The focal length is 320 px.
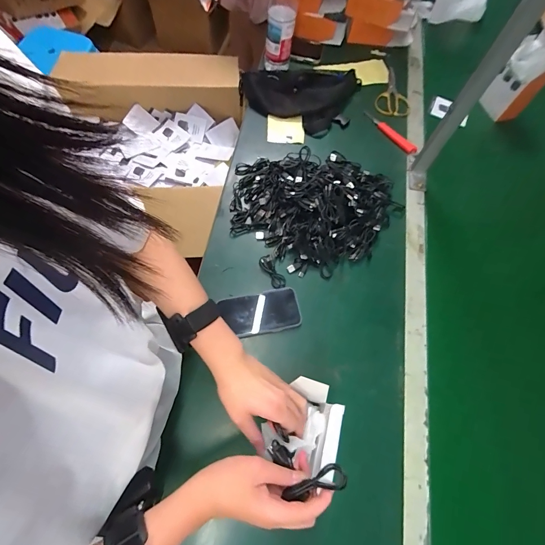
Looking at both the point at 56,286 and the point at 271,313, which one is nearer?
the point at 56,286

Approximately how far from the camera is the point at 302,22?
0.873m

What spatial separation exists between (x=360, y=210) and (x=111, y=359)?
1.636 feet

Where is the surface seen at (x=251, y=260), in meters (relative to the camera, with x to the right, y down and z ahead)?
(-0.041, -0.022, 0.613)

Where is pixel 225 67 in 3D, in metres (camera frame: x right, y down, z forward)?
(-0.135, -0.584, 0.905)

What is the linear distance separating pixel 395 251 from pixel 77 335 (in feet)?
1.890

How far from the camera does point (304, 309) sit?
0.587 m

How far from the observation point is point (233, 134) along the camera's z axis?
0.957 metres

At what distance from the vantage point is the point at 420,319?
58.8cm

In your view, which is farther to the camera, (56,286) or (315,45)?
(315,45)

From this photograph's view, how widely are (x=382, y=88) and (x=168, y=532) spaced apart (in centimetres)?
98.5

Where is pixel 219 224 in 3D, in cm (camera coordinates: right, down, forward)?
(-10.7, -9.8, 64.2)

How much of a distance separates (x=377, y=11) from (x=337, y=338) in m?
0.844

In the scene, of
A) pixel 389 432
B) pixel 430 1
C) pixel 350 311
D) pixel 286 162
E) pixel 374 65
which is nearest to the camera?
pixel 389 432

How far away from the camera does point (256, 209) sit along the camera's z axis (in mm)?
642

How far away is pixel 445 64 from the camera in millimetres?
1060

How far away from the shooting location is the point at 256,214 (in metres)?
0.637

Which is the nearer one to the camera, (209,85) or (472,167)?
(472,167)

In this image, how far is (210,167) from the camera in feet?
2.926

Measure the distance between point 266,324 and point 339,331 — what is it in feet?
0.439

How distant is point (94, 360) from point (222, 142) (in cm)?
82.1

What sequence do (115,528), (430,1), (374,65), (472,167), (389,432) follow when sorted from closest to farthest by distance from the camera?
1. (115,528)
2. (389,432)
3. (472,167)
4. (374,65)
5. (430,1)

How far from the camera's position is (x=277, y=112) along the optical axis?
30.46 inches
